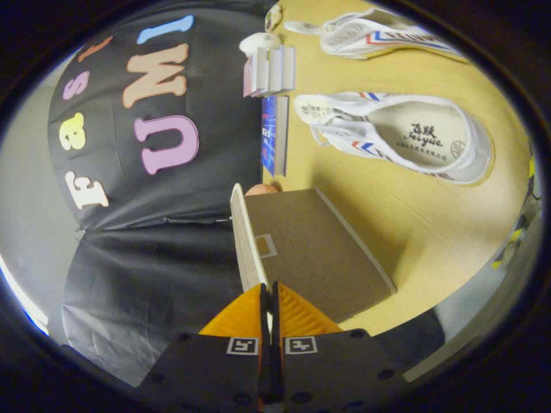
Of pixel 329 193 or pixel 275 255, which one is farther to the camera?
pixel 329 193

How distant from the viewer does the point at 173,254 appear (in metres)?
0.775

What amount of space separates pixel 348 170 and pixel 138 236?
104.1 centimetres

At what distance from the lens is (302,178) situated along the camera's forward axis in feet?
1.500

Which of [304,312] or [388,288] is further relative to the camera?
[388,288]

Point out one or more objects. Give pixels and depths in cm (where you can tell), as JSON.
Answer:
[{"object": "yellow wooden tabletop", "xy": [416, 218], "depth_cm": 17.1}, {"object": "brown cardboard storage box", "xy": [313, 252], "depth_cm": 22.2}, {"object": "blue-covered book", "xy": [272, 135], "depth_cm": 50.7}, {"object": "books", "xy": [270, 69]}, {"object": "lid", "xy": [245, 241]}]

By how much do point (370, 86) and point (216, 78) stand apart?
72.4 cm

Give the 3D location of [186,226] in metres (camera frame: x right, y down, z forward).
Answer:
(-0.475, 0.119, 0.927)

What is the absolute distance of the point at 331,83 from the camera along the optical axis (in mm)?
268

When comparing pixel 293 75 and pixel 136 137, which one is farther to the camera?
pixel 136 137

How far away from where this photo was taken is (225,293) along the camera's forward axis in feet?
2.144

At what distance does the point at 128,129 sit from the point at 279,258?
94.0cm

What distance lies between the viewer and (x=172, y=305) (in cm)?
57.6

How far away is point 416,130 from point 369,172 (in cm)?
10.5

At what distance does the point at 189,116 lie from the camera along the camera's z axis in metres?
0.690

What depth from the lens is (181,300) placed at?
0.602m

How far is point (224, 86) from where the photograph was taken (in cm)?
64.6

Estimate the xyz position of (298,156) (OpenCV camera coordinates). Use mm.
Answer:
(59, -144, 457)
